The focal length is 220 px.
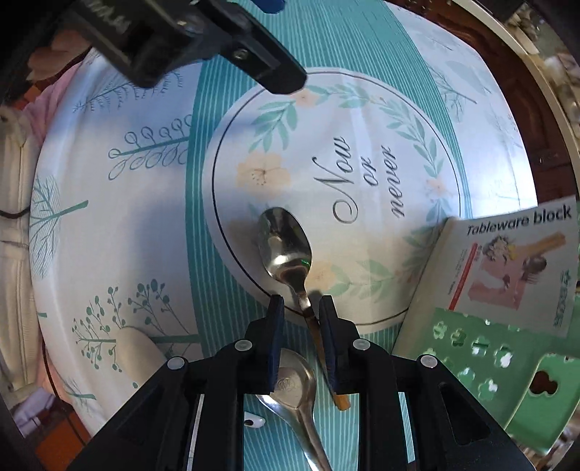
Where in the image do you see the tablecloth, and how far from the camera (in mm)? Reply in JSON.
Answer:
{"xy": [127, 217], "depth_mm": 75}

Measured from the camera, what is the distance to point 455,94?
102mm

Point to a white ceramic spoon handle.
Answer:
[254, 422]

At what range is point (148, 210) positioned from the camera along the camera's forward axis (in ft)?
0.251

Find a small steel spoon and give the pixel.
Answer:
(285, 246)

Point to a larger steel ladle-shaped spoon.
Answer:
(295,384)

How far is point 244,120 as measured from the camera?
8.3cm

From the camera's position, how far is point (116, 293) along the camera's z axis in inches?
2.93

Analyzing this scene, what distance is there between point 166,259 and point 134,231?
21 millimetres

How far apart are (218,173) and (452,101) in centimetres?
16.0

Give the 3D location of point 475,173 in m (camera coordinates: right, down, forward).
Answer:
(0.113, -0.048, 0.101)

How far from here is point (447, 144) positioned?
98 mm

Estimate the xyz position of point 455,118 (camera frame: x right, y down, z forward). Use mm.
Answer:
(105, -87, 100)

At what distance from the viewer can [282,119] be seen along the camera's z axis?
0.275 feet

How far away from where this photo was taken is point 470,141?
0.334ft

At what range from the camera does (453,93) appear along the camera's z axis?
0.334ft
